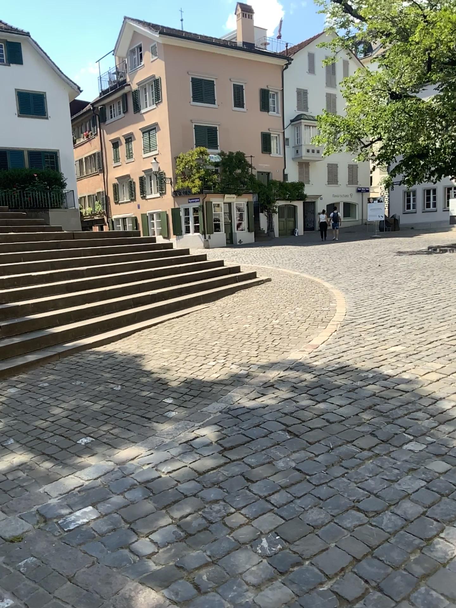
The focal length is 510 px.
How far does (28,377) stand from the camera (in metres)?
4.87

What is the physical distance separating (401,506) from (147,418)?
6.62 feet

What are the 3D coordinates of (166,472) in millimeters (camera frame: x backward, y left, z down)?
(-3033, 374, 1018)

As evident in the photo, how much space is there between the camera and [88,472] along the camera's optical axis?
3.09m

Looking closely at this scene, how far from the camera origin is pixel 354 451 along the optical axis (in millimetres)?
3184

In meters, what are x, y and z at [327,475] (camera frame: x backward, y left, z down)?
(-2.91, -0.57, 0.99)

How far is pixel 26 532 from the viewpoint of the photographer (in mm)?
2504

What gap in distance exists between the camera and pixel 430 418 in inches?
142

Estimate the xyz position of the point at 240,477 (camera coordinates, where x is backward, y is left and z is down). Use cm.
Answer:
(-293, -6, 101)

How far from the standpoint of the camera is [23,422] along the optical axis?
387cm

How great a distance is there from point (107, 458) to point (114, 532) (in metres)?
0.83

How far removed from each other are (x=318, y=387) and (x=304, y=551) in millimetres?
2204

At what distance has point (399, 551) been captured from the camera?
88.4 inches

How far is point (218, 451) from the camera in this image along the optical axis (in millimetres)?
3281

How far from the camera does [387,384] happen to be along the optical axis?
4328mm

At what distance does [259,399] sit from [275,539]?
1.86 meters
